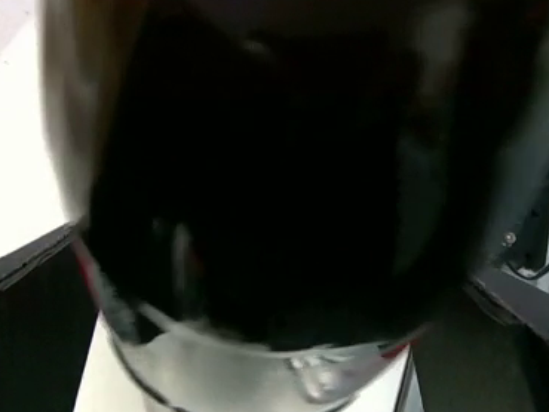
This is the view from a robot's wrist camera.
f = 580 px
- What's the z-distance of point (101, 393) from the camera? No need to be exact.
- around 40 cm
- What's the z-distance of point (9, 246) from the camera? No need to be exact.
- around 44 cm
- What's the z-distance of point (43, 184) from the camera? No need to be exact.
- around 46 cm
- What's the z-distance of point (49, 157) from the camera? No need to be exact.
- around 47 cm
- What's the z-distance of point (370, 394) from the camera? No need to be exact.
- around 42 cm
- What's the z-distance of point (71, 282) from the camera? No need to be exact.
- around 13 cm
